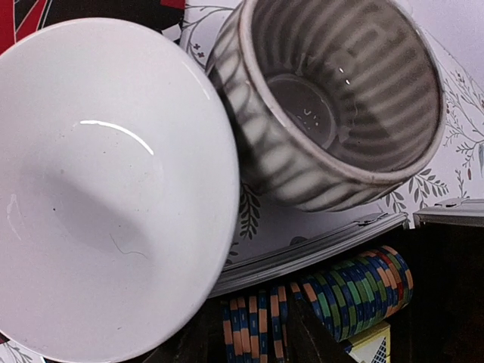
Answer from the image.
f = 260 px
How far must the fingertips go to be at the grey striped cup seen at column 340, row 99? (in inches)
approx. 4.9 inches
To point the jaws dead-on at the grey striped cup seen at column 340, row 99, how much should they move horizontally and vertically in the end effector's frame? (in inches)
2.2 inches to the right, then 2.8 inches up
